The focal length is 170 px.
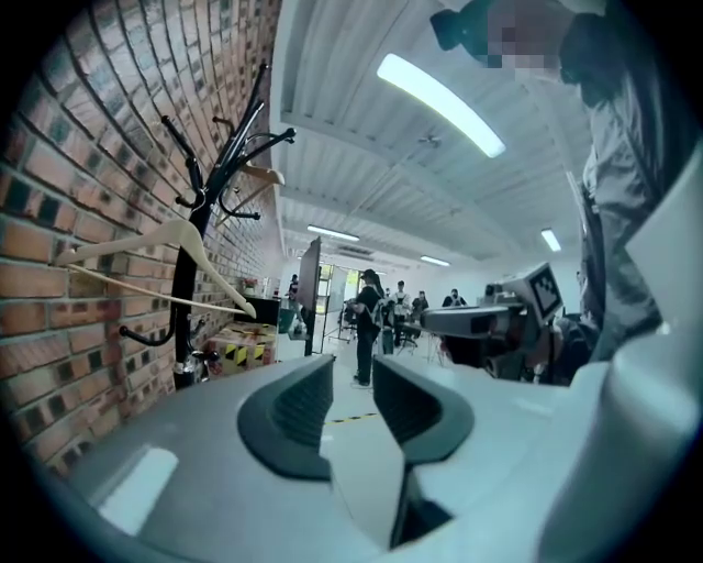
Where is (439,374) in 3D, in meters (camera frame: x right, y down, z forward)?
(0.038, 0.042, 0.063)

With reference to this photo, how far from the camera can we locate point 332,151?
6.034 feet

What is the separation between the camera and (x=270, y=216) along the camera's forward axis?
2.214 meters

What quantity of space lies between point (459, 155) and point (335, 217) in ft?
8.986

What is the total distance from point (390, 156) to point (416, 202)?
4.321 feet

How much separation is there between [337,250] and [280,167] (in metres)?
2.620

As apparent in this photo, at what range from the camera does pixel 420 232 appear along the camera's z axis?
3.863 meters

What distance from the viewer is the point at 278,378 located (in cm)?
6.2

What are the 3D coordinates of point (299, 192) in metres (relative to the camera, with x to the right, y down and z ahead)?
(-1.049, -1.656, 2.878)

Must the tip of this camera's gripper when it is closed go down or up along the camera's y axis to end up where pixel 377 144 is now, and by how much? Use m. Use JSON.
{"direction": "up", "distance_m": 1.664}

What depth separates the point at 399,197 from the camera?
274.8 cm

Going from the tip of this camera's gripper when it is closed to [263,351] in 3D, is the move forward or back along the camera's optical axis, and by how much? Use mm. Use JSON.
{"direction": "forward", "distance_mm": 755}

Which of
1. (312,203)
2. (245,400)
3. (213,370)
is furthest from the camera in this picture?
(312,203)

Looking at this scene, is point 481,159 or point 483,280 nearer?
point 481,159

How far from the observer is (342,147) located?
164.0 cm

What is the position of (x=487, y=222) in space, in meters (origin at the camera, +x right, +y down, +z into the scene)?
(2.608, -1.114, 2.648)

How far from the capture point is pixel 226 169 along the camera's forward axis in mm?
276

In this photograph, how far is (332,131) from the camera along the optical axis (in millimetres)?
1443

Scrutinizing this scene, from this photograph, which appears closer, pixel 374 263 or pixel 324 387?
pixel 324 387

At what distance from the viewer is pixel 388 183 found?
2403 mm

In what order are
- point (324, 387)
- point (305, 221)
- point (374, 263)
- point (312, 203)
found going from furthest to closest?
point (374, 263), point (305, 221), point (312, 203), point (324, 387)

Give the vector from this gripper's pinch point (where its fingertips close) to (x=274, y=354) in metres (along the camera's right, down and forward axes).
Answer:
(-0.491, 0.401, 0.782)

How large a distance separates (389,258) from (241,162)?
482.5 cm

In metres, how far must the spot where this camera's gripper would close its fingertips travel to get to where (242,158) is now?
0.441

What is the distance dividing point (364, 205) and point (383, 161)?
145.1 cm

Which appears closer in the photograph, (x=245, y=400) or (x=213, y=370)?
(x=245, y=400)

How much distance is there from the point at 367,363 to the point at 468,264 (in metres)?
4.541
